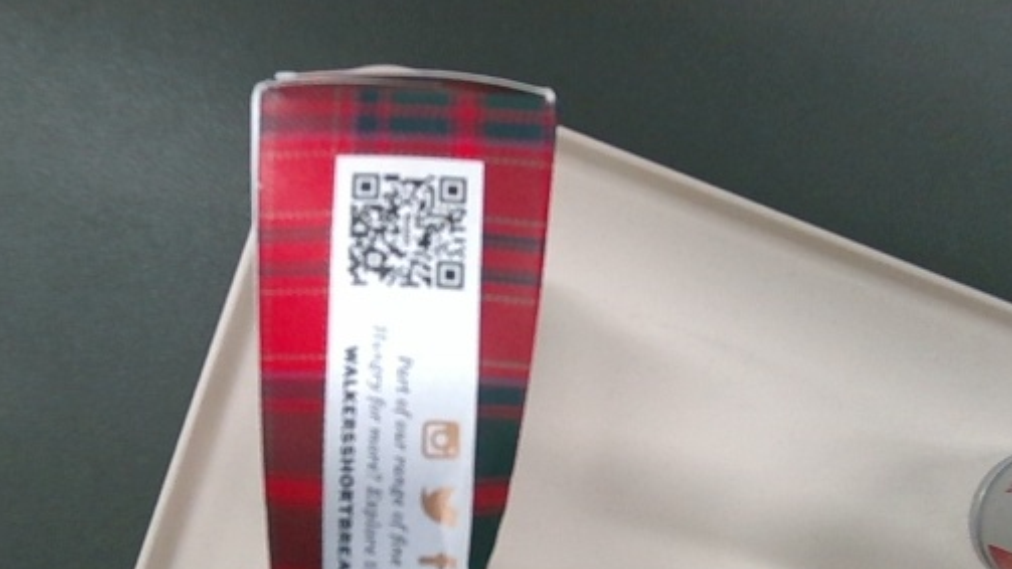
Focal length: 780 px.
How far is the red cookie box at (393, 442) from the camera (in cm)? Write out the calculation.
True size: about 3.1 cm
Opposite edges: (264, 442), (518, 442)
Size in the image = 518 - 264 = 254 px
Distance = focal length * true size / size in the image = 780 * 3.1 / 254 = 9.5 cm
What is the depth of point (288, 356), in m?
0.094
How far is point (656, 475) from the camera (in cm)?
27.9
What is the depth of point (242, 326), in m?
0.261
